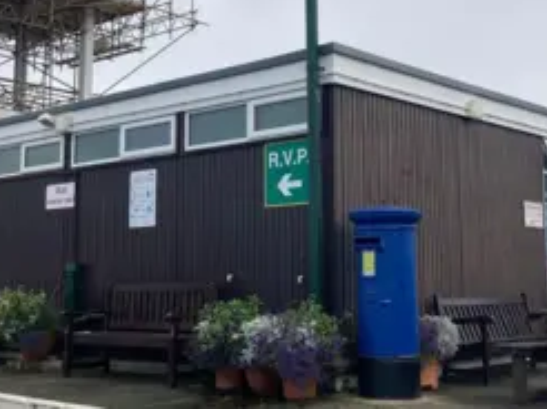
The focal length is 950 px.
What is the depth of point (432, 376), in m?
9.109
